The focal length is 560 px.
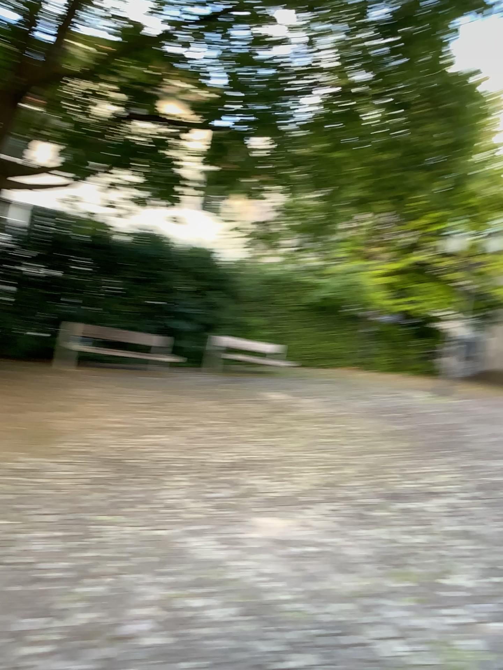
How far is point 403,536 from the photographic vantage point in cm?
357

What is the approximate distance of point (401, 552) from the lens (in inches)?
130

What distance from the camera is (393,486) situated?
4.56 m

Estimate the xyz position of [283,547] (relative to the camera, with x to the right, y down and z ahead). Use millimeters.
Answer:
(185, 1253, 3172)

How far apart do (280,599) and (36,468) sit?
2234mm

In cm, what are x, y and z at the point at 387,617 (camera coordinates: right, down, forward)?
(62, 132, 253)

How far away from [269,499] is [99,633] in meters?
1.95

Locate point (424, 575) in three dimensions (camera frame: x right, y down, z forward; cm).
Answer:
(95, 135, 303)

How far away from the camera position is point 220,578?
8.83ft

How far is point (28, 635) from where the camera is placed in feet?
6.72

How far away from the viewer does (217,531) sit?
3.26 m

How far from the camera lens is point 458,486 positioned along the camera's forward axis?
188 inches

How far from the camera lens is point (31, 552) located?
2.73m

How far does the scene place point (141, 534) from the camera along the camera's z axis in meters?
3.09
